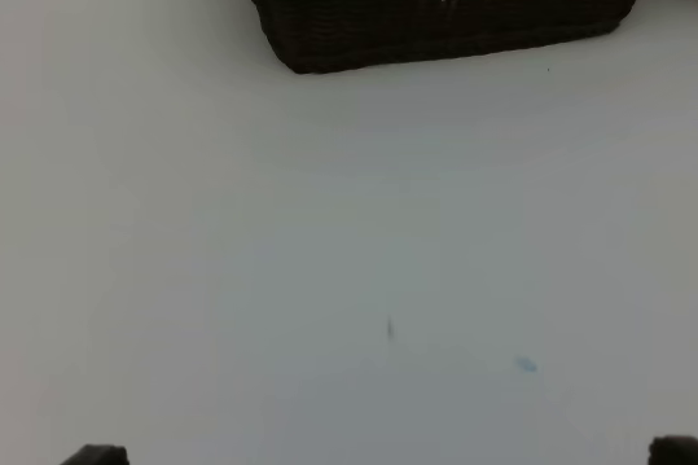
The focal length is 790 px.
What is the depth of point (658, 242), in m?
0.450
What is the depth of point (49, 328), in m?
0.415
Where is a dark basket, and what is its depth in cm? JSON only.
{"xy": [333, 14], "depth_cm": 48.1}
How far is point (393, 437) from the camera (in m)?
0.379
